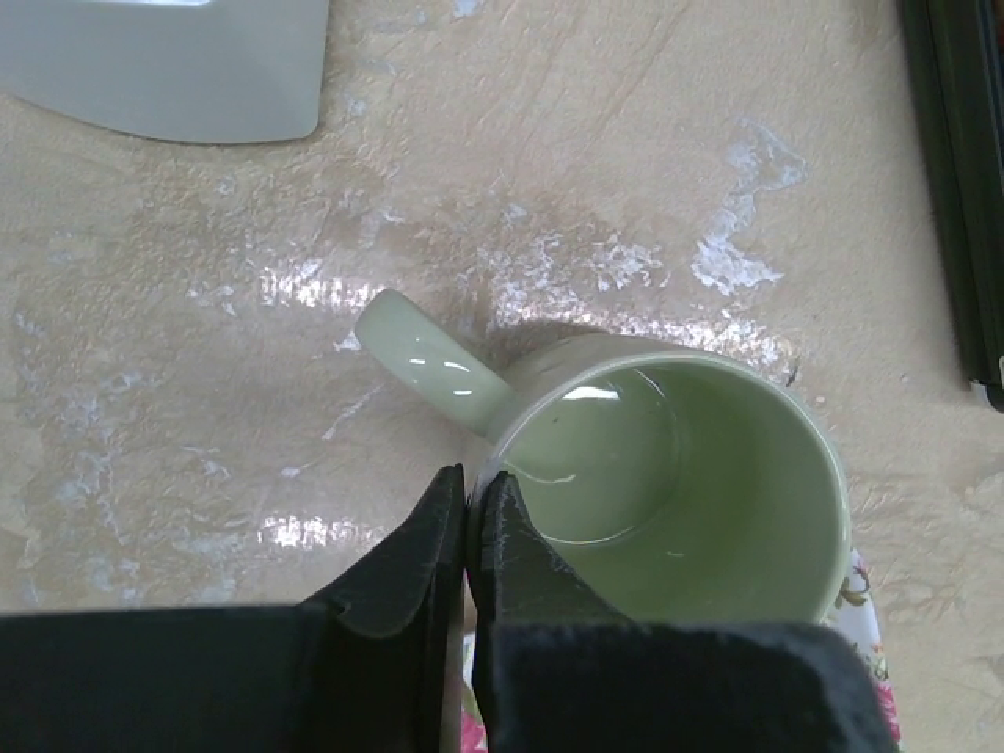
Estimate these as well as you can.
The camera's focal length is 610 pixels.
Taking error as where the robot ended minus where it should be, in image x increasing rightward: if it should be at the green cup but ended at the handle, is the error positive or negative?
negative

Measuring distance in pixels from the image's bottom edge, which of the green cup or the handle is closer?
the green cup

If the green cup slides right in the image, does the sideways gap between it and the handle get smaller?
no

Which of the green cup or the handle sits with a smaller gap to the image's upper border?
the handle

